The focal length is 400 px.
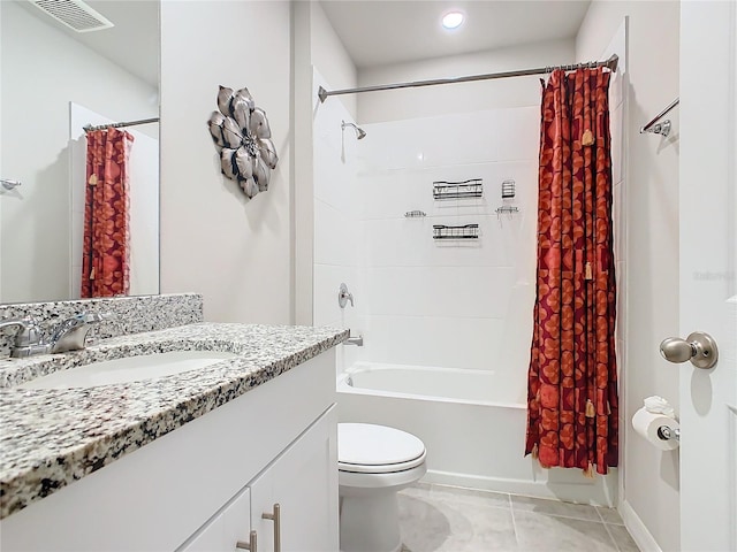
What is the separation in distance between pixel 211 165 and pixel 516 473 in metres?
1.98

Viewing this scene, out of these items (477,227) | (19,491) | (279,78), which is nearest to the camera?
(19,491)

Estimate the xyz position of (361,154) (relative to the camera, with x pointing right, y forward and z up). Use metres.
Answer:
(-0.06, 2.93, 0.90)

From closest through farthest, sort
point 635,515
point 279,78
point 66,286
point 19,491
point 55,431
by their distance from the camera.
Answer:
point 19,491, point 55,431, point 66,286, point 635,515, point 279,78

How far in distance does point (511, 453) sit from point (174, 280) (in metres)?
1.75

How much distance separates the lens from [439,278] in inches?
109

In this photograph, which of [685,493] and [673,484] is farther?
[673,484]

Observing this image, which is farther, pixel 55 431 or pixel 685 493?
pixel 685 493

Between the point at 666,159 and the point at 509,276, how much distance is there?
1.28 metres

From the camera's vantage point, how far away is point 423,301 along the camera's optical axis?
2805 mm

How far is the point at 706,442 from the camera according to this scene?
0.67 metres

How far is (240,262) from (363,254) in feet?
4.54

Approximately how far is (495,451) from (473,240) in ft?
4.33

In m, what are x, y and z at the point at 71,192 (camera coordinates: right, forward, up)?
(-0.71, 0.95, 0.20)

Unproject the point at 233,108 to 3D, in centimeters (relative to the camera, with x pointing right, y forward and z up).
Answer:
(-52, 154, 65)

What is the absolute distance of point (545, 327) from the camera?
1881 millimetres

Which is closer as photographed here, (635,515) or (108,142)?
(108,142)

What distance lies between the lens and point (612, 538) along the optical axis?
164cm

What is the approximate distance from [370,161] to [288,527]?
253 cm

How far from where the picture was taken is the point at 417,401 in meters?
2.08

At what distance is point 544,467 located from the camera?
1903mm

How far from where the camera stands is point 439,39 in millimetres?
2541

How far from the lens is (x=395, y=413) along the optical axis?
210cm
